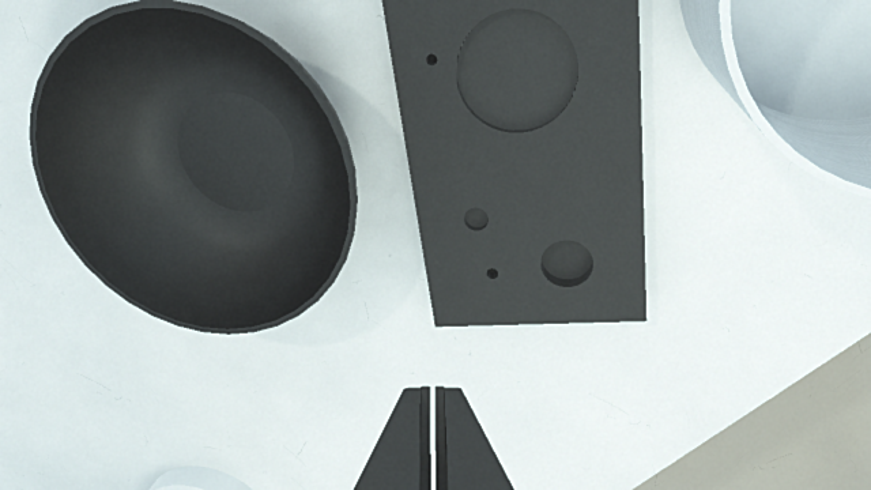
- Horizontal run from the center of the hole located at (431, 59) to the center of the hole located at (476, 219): 7.3cm
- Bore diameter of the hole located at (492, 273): 0.6cm
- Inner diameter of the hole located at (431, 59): 0.5cm
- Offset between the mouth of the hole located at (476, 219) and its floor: 0.4cm
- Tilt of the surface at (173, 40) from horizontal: 49°
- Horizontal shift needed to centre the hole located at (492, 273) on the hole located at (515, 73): 9.3cm
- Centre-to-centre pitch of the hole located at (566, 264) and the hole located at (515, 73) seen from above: 8.9cm
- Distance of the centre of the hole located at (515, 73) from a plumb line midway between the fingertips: 1.3cm
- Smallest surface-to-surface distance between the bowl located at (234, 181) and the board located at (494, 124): 2.5cm
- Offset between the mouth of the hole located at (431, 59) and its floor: 0.7cm
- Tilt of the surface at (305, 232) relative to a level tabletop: 41°
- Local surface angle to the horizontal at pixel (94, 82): 57°
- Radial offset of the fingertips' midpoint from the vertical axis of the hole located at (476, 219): 5.7cm
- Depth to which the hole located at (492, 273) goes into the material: 0.6cm
